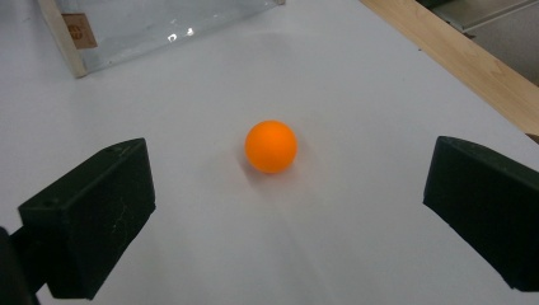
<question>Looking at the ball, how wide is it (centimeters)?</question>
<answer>3.8</answer>
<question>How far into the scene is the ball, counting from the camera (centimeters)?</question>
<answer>19.6</answer>
